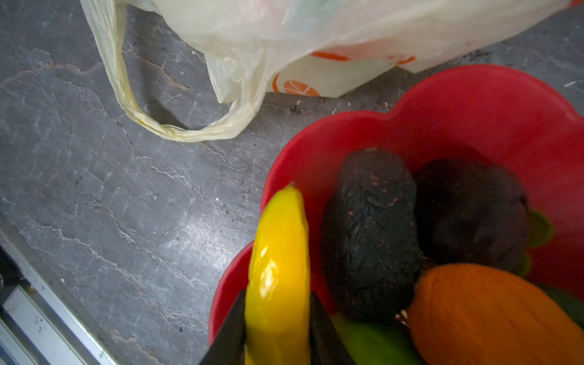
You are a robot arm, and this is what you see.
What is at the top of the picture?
A pale plastic bag.
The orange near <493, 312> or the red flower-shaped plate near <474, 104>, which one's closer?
the orange
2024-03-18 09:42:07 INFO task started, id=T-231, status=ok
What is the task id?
T-231
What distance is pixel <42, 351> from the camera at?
17.0cm
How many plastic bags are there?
There is one plastic bag.
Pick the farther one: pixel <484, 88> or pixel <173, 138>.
pixel <173, 138>
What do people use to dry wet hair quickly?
A hair dryer.
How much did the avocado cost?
Can't tell from the photo.
